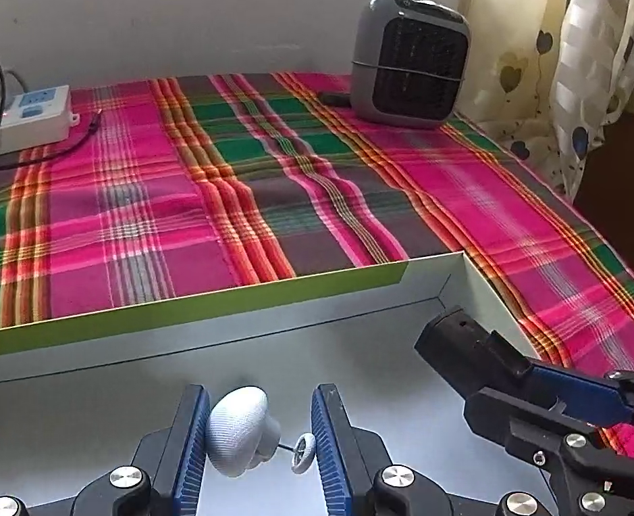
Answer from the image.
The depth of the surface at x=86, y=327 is 14.2 centimeters.
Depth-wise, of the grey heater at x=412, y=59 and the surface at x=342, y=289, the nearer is the surface at x=342, y=289.
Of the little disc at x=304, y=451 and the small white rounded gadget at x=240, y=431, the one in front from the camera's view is the small white rounded gadget.
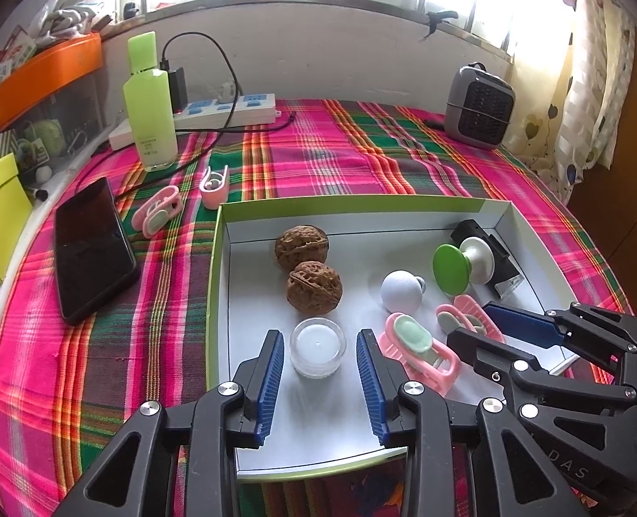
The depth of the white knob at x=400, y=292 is 14.1 centimeters.
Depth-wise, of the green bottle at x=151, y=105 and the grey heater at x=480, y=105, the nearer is the green bottle.
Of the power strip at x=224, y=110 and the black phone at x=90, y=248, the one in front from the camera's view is the black phone.
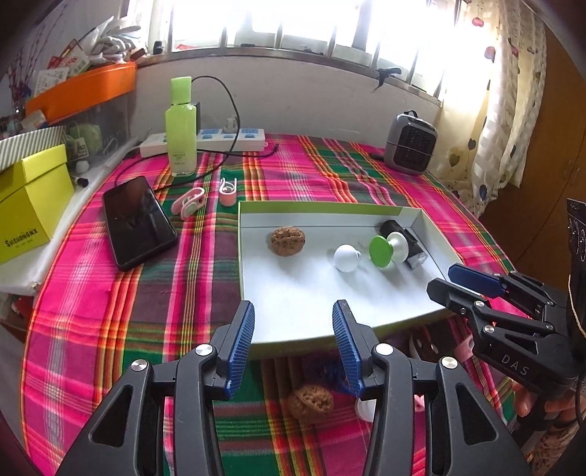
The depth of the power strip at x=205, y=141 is 36.2 centimeters.
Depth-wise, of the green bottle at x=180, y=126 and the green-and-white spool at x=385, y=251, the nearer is the green-and-white spool.
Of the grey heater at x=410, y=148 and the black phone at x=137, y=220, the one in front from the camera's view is the black phone.
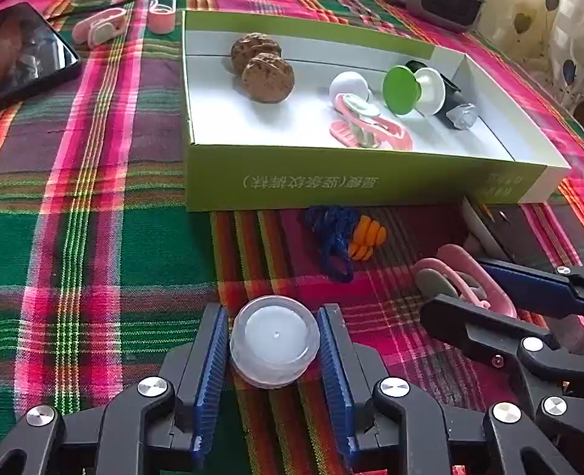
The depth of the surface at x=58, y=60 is 19.0 centimeters.
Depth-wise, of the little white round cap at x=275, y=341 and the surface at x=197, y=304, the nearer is the little white round cap at x=275, y=341.
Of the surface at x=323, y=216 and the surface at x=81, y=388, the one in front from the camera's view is the surface at x=81, y=388.
